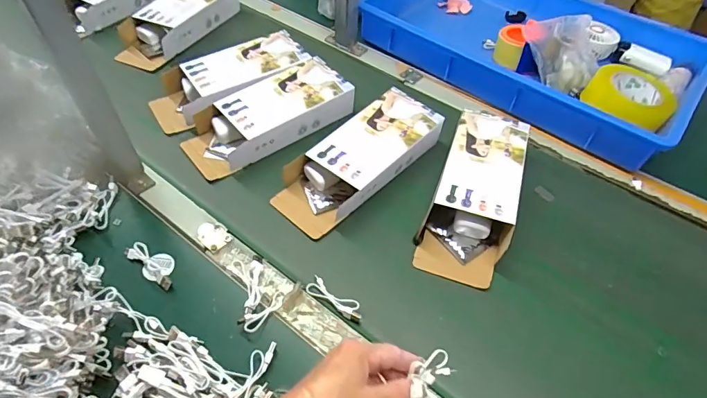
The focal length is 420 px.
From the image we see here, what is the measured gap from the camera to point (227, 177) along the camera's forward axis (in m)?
0.59

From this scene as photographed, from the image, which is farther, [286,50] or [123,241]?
[286,50]

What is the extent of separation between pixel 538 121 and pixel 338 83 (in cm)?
31.1

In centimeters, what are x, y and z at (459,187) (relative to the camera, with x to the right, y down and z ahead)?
(13.2, -1.4, 52.7)

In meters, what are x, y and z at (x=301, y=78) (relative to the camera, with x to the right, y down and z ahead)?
(-0.080, -0.185, 0.649)

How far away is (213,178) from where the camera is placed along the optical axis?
583 mm

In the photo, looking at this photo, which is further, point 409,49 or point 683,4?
point 683,4

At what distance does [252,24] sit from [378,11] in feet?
0.98

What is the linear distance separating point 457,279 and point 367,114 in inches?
10.21

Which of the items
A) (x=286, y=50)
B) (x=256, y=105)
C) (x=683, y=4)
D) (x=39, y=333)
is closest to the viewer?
(x=39, y=333)

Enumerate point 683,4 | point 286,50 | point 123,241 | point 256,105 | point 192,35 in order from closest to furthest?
1. point 123,241
2. point 256,105
3. point 286,50
4. point 192,35
5. point 683,4

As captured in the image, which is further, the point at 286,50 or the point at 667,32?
the point at 667,32

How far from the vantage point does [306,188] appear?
578 millimetres

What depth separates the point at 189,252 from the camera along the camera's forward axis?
50.5 centimetres

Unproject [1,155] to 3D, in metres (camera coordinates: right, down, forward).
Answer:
(-0.404, -0.050, 0.485)

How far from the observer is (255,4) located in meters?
0.88

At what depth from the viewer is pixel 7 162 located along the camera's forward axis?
0.49 metres

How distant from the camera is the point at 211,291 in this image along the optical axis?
0.47 meters

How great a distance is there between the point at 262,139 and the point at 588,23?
1.924ft

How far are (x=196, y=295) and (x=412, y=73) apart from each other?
512 millimetres

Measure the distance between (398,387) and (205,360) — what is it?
0.650 ft

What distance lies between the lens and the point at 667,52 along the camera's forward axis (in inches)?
30.38

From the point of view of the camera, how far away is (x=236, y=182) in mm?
589
